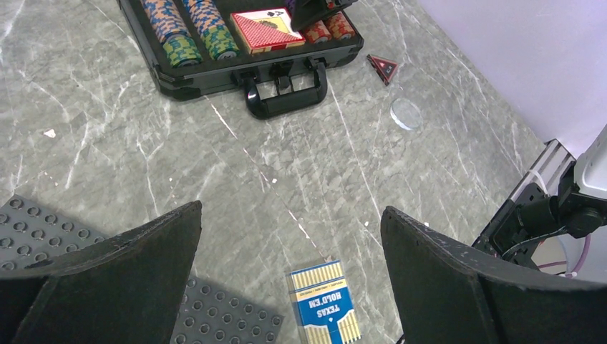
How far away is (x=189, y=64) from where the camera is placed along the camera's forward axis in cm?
37.6

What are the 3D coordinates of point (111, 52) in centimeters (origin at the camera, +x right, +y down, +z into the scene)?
(-25.3, -16.0, 40.4)

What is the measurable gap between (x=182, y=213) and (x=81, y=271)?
0.058m

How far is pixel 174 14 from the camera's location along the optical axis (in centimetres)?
38.1

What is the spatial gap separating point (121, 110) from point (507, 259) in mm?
588

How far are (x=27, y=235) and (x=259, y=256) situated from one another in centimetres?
22.2

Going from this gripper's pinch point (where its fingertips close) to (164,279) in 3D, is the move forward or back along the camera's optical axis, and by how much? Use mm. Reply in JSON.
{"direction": "back", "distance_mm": 38}

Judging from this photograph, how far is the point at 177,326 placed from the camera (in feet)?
0.957

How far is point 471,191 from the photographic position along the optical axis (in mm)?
536

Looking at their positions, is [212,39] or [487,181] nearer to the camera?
[212,39]

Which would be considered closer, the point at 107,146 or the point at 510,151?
the point at 107,146

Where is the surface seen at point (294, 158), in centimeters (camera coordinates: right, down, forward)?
(-1.2, -2.3, 43.8)

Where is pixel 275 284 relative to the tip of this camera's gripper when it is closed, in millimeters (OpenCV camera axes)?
(-25, 112, 210)

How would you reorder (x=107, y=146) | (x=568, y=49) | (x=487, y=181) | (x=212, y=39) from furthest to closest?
(x=568, y=49), (x=487, y=181), (x=212, y=39), (x=107, y=146)

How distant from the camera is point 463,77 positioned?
2.213 ft

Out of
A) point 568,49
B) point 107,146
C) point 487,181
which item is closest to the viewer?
point 107,146

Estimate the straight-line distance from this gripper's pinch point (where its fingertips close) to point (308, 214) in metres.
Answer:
0.263

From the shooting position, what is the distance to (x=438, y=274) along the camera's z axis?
0.085 meters

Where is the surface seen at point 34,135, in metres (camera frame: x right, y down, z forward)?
(-0.292, -0.042, 0.333)

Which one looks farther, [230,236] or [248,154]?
[248,154]

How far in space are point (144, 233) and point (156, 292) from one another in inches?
0.82

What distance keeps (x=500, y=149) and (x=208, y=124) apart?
0.562 meters

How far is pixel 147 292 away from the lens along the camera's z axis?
9.9cm

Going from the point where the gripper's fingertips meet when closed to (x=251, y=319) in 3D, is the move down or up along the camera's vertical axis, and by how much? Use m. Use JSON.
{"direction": "down", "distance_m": 0.132}

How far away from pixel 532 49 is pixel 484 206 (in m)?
0.380

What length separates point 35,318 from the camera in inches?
2.32

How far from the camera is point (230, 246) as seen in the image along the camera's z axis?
0.358m
